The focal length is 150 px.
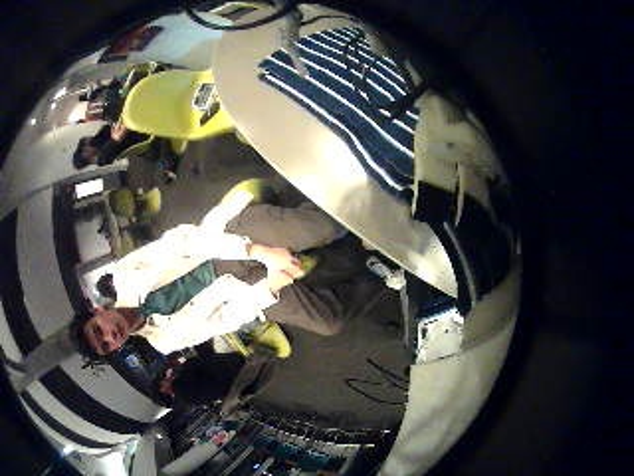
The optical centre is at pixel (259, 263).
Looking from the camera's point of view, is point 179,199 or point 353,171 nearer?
point 353,171

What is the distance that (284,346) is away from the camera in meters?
1.299

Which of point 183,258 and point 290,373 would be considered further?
point 290,373

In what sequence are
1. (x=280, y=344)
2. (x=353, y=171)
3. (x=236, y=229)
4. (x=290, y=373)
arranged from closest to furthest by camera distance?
(x=353, y=171) < (x=236, y=229) < (x=280, y=344) < (x=290, y=373)

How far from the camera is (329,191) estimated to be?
0.507ft

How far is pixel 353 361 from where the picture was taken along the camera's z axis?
106.8cm

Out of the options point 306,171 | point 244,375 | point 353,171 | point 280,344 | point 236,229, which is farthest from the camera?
point 280,344

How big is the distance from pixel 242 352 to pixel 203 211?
1382 millimetres

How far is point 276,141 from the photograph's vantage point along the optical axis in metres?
0.163

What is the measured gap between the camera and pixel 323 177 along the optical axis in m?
0.152

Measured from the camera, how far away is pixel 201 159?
1.206m

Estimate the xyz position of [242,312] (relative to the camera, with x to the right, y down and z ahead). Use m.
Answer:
(-0.059, 0.184, 0.546)

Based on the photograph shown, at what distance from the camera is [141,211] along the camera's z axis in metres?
1.964

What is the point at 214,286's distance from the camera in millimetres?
561

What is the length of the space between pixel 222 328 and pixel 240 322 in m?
0.078

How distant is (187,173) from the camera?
1.385m

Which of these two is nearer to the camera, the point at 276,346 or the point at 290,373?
the point at 276,346

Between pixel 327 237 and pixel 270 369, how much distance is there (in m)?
1.287

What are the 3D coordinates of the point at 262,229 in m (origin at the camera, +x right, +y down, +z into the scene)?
(0.014, -0.111, 0.463)

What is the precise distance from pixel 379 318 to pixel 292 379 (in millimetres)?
1454

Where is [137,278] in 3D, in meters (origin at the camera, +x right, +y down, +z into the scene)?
(-0.415, 0.051, 0.422)

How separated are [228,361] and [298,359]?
35.29 inches

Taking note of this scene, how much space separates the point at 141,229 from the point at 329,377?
3.813 m
